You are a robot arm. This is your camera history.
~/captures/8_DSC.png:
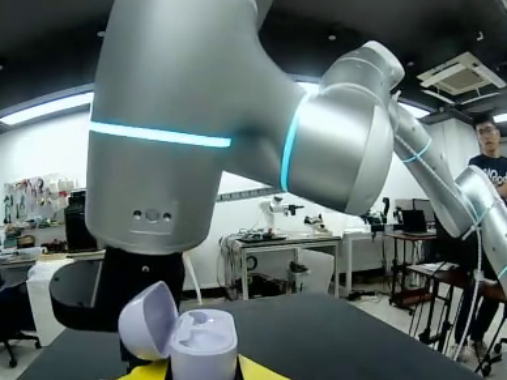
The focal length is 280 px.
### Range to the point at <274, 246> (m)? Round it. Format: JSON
{"answer_m": 2.3}

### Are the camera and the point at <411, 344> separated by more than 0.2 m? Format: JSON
{"answer": true}

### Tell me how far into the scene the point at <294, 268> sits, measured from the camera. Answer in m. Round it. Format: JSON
{"answer_m": 3.0}

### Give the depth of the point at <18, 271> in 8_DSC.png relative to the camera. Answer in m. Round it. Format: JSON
{"answer_m": 2.4}

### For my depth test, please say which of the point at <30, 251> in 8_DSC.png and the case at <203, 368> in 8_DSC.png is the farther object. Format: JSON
{"answer": "point at <30, 251> in 8_DSC.png"}

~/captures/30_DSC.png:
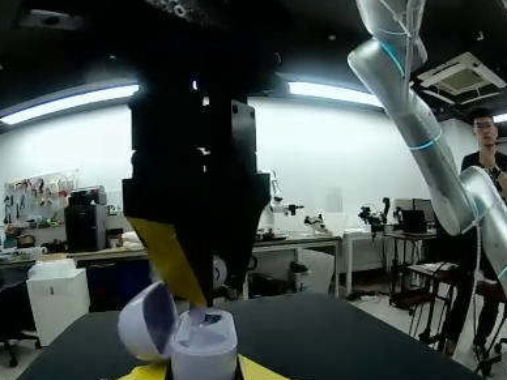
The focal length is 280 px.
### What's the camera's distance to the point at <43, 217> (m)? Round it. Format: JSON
{"answer_m": 2.6}

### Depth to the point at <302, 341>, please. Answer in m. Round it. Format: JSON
{"answer_m": 0.4}

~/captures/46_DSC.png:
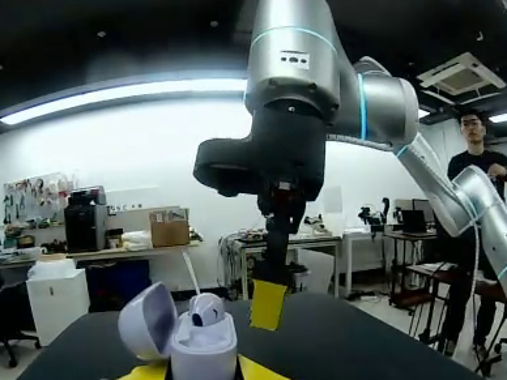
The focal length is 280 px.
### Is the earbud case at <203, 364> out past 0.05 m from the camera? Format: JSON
{"answer": true}

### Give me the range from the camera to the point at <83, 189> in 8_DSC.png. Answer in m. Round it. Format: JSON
{"answer_m": 2.7}

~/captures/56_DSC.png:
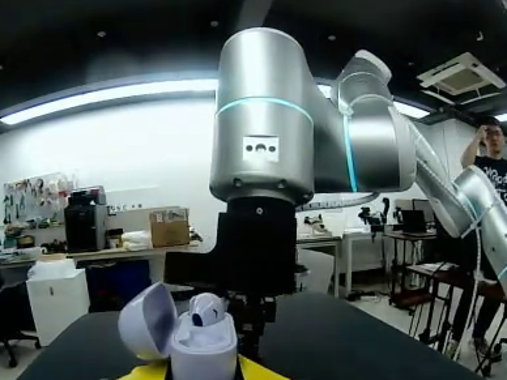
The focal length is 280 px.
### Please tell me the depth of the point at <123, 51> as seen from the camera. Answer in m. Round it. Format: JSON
{"answer_m": 2.6}

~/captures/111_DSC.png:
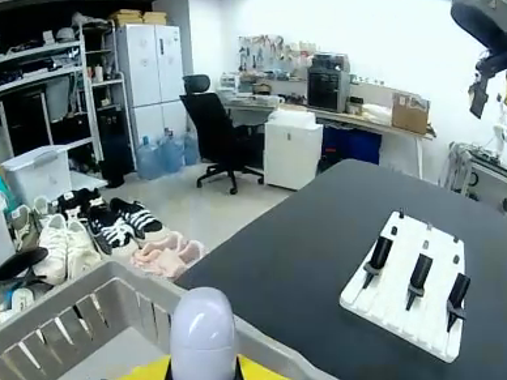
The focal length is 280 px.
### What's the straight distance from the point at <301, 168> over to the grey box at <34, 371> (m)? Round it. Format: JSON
{"answer_m": 2.4}

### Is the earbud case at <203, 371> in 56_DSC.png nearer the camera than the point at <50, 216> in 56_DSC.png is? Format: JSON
{"answer": true}

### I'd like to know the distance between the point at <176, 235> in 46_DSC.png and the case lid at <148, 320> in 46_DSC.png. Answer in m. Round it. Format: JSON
{"answer_m": 2.4}

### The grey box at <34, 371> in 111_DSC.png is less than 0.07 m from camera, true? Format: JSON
{"answer": false}

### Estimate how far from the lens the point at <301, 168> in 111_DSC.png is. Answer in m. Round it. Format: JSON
{"answer_m": 2.5}

